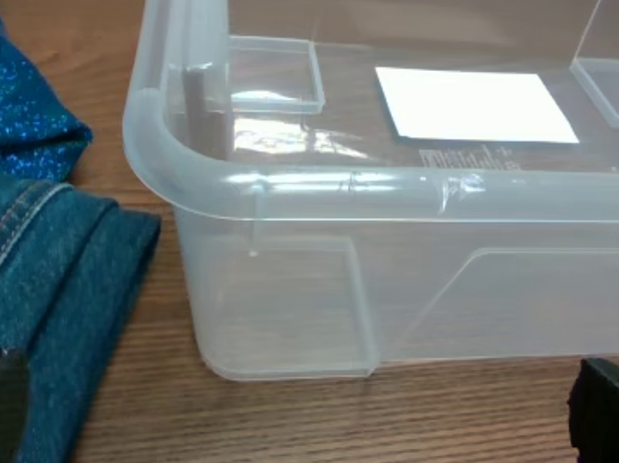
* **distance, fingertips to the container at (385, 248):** 3in
